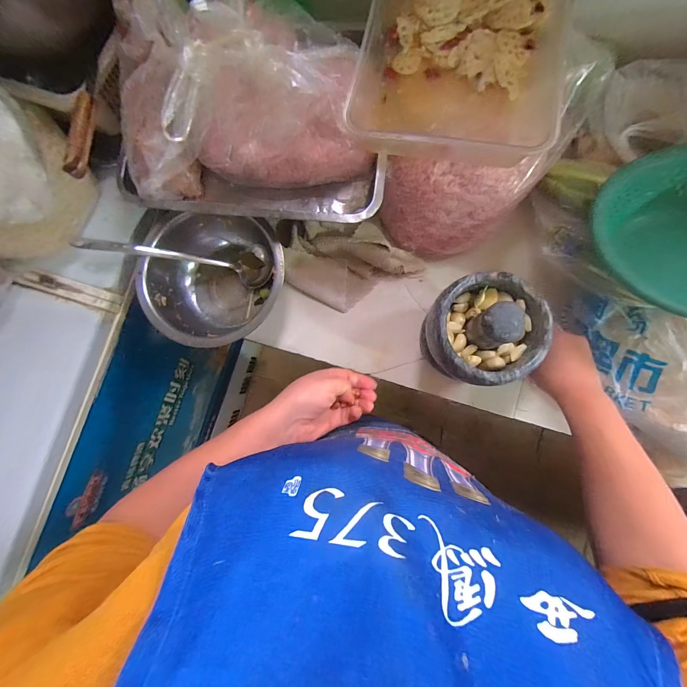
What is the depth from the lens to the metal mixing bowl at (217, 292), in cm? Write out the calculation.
Opposite edges: (134, 280), (284, 280)
Physical size across the line of sight ~ 24.4 cm
Size in pixels = 284 - 134 = 150 px
Focal length ~ 330 px
Distance = focal length * physical size / size in pixels = 330 * 24.4 / 150 = 53.7 cm
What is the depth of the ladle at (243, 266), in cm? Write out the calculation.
Opposite edges: (79, 238), (268, 281)
Physical size across the line of sight ~ 30.6 cm
Size in pixels = sqrt((268 - 79)**2 + (281 - 238)**2) = 194 px
Distance = focal length * physical size / size in pixels = 330 * 30.6 / 194 = 52.1 cm
